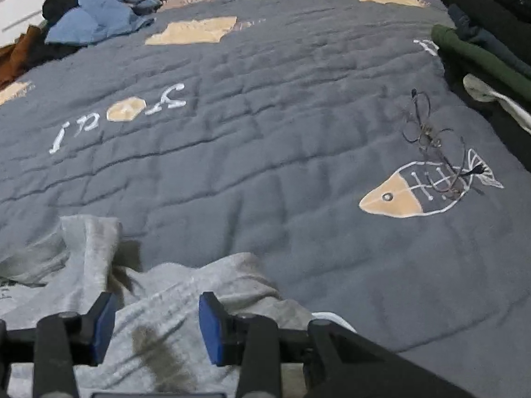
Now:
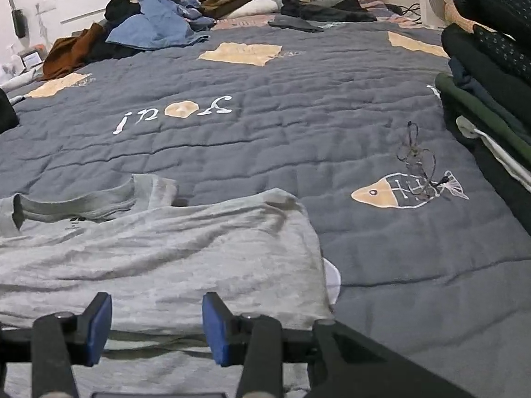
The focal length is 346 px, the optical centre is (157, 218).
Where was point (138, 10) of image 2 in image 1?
[76, 3]
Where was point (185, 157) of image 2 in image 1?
[134, 175]
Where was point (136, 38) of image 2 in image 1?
[76, 33]
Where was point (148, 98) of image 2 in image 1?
[89, 100]
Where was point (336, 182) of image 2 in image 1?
[336, 187]
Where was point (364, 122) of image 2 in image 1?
[353, 95]
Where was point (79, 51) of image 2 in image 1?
[18, 58]
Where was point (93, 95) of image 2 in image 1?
[32, 106]
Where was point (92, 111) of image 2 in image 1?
[28, 127]
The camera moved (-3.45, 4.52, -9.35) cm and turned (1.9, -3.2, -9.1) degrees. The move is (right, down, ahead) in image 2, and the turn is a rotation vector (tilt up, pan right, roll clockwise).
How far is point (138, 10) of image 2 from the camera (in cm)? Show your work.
Same point in image 1: (76, 3)
Lens distortion: too large to triangulate
Estimated depth ≈ 115.1 cm
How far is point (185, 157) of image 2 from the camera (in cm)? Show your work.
Same point in image 1: (134, 175)
Lens distortion: small
Without the rotation = (134, 175) rotated by (-1.9, 3.2, 9.1) degrees = (159, 185)
Parallax in y = 185 − 157 = 28 px
Pixels from centre = 185 − 218 = -33 px
Depth = (focal length × move down − pixels from centre × move ahead) / parallax = (346 × 4.52 − (-33) × (-9.35)) / 28 = (1563.92 − 308.55) / 28 = 1255.37 / 28 = 44.8 cm
